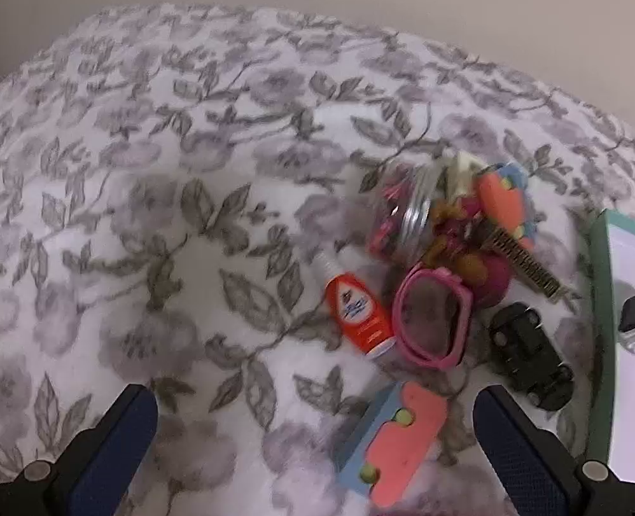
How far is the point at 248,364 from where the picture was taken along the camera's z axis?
23.5 cm

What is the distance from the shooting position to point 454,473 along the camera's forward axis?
0.199m

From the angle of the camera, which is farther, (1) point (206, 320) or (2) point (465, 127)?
(2) point (465, 127)

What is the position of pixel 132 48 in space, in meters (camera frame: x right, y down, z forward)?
(-0.265, -0.307, 0.461)

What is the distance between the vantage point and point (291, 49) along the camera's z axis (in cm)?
43.1

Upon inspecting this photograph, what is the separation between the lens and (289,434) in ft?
0.699

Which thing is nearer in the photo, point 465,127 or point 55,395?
point 55,395

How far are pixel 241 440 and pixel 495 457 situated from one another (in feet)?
0.526

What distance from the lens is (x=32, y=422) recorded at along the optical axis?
20.5 cm

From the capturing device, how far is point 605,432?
0.182m

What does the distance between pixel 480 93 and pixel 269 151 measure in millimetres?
250

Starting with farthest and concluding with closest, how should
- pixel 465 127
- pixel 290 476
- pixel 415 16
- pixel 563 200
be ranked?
pixel 415 16
pixel 465 127
pixel 563 200
pixel 290 476

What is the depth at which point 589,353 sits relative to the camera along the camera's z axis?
23.5cm

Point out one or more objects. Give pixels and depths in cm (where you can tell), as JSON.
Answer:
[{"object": "comb", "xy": [528, 265], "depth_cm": 23.9}, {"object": "salmon-and-blue block", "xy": [391, 440], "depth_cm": 19.4}, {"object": "orange bottle", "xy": [361, 314], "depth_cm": 23.3}, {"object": "glass jar", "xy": [397, 217]}, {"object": "black toy car", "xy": [531, 355], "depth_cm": 21.2}]

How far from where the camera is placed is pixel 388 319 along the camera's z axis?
23.6cm

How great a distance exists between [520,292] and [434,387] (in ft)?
0.330

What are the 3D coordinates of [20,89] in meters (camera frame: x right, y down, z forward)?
(-0.462, -0.273, 0.438)

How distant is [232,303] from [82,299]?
0.396ft
